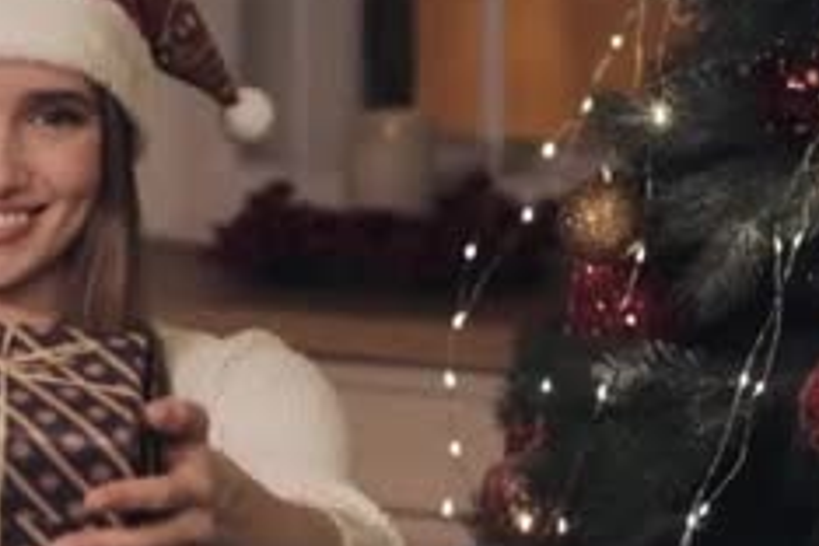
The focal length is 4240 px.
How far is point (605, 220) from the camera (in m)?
3.00
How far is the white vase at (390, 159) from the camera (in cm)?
436.3
